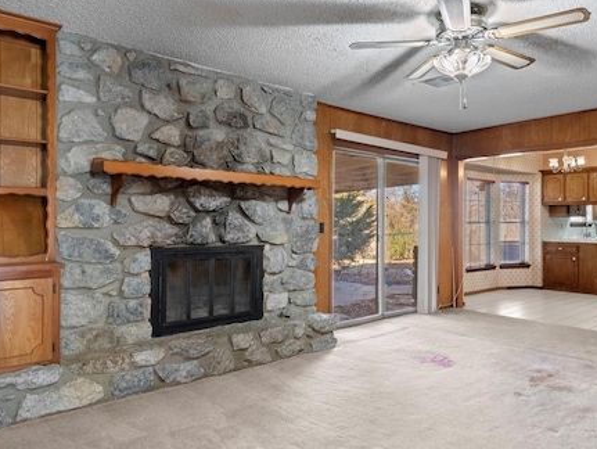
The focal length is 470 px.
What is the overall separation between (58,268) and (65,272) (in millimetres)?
83

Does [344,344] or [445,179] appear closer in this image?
[344,344]

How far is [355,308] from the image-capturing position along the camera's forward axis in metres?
5.37

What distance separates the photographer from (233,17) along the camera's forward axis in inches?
113

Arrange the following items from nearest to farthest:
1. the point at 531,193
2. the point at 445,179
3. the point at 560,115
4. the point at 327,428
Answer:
the point at 327,428, the point at 560,115, the point at 445,179, the point at 531,193

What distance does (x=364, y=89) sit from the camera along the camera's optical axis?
14.0ft

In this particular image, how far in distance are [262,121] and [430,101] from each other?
1731mm

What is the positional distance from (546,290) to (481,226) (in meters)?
1.68

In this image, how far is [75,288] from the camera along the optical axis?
123 inches

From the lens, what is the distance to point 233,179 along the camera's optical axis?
3.57m

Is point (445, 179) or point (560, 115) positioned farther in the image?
point (445, 179)

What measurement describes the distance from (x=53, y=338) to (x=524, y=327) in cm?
456

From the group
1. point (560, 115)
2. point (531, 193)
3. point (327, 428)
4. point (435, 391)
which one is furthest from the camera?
point (531, 193)

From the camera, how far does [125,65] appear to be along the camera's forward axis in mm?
3384

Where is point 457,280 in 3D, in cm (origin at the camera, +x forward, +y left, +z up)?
(639, -220, -77)

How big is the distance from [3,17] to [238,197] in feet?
6.25

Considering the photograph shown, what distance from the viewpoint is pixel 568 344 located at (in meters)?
4.37

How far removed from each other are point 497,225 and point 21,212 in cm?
721

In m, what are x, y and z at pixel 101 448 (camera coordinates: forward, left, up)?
(2.47, 1.00, -1.15)

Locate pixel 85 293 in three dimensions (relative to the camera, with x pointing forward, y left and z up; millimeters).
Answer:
(3168, 1386, -448)

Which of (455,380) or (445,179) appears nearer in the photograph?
(455,380)

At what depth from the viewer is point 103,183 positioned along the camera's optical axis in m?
3.26

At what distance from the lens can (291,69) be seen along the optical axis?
12.4 ft
